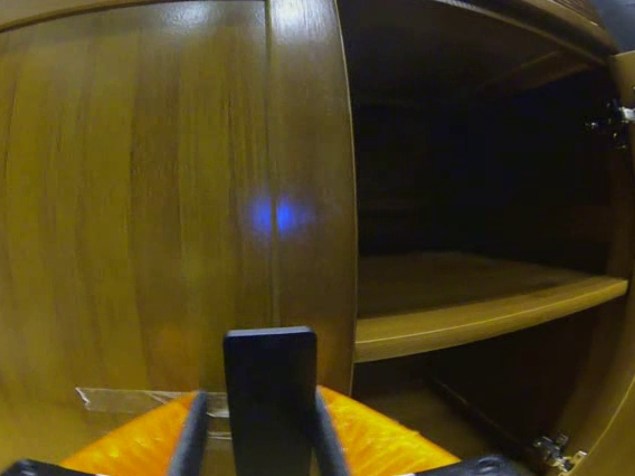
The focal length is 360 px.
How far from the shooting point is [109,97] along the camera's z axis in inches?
4.35

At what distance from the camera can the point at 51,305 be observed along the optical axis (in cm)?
11.3

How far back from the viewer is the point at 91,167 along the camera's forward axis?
0.112 meters

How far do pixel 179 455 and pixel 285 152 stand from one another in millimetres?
121

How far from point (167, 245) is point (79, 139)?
0.195ft

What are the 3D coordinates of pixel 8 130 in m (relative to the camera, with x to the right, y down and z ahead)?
(-0.125, -0.052, 0.100)

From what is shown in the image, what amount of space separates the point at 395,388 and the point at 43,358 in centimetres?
54.4

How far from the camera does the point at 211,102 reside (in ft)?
0.398

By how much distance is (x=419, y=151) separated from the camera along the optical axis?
20.15 inches

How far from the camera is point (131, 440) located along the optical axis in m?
0.083

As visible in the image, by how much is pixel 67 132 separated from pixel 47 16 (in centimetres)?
7.6

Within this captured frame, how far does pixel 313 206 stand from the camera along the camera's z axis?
0.130 metres

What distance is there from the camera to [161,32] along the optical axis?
11.4 centimetres

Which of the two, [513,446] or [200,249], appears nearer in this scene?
[200,249]

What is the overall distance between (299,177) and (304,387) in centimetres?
8.5

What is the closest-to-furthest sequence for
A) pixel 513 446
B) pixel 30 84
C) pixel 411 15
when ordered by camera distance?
1. pixel 30 84
2. pixel 411 15
3. pixel 513 446

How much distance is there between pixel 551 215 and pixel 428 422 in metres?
0.361

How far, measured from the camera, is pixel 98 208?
0.375 ft

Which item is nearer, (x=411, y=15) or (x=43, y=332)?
(x=43, y=332)

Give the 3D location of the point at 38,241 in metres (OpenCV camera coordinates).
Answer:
(-0.108, 0.002, 0.109)

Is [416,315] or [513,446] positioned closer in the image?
[416,315]

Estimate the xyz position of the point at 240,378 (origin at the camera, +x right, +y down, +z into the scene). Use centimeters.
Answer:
(-2.4, 5.4, 11.0)

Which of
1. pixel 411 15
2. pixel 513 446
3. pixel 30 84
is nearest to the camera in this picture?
pixel 30 84
